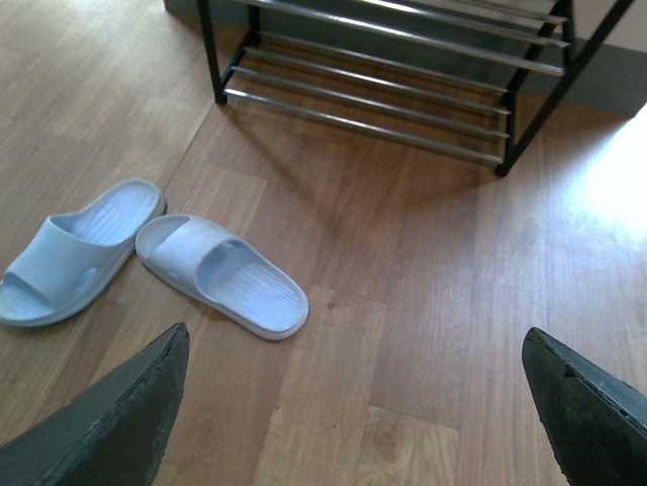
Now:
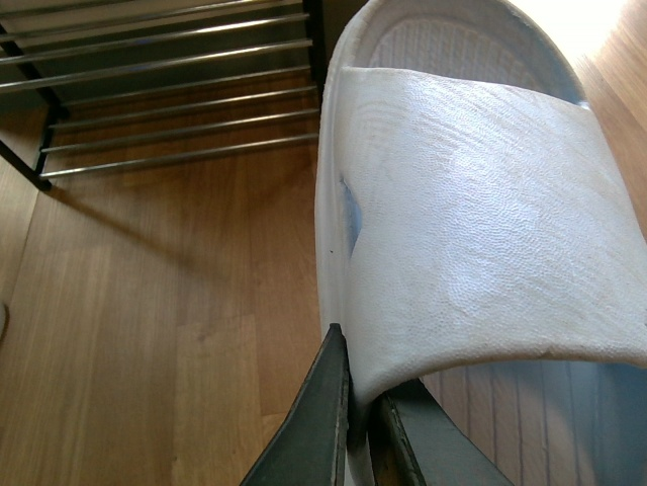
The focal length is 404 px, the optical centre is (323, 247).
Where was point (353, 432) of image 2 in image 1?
on the gripper
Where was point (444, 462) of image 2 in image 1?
on the gripper
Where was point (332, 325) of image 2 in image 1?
on the gripper
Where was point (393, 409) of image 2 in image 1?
on the gripper
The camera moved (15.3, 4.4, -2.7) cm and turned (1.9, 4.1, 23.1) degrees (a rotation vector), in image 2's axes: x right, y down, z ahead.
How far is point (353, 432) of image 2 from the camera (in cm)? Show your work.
In image 1: it moves with the camera, so can't triangulate
Depth by eye ≈ 8.0 cm
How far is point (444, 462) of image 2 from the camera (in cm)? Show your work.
In image 1: it moves with the camera, so can't triangulate
Depth by eye ≈ 5.8 cm
